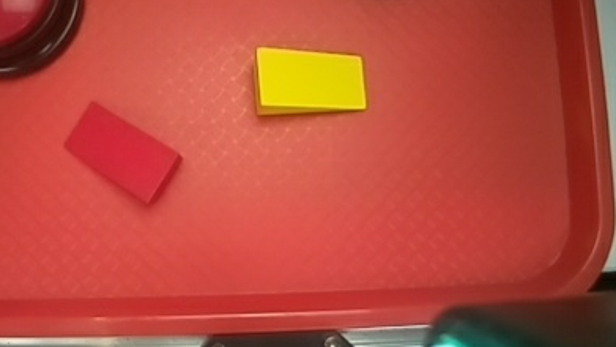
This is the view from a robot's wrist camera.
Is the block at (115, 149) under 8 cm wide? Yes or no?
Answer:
Yes
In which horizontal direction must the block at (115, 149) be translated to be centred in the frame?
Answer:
Right
